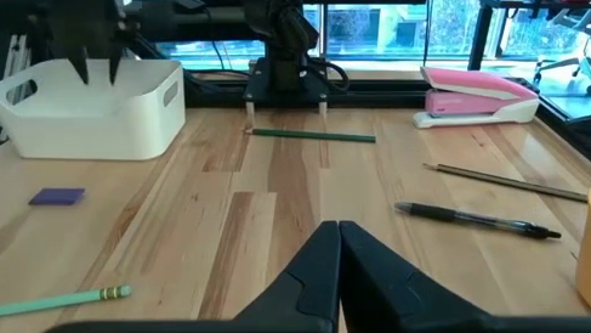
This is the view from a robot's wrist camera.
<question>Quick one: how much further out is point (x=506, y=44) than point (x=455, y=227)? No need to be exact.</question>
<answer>approximately 2902 mm</answer>
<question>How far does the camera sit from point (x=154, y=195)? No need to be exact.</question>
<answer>approximately 407 mm</answer>
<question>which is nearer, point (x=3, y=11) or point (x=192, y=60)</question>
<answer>point (x=3, y=11)</answer>
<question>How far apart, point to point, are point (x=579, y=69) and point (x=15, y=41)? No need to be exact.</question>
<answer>approximately 3776 mm</answer>
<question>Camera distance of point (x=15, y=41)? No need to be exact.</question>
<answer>approximately 540 mm</answer>
